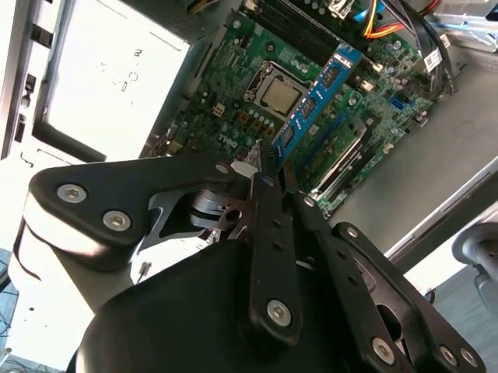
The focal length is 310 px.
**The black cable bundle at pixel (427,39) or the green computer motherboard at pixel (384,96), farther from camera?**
the green computer motherboard

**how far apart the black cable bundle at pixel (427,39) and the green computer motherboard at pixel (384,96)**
0.095 m

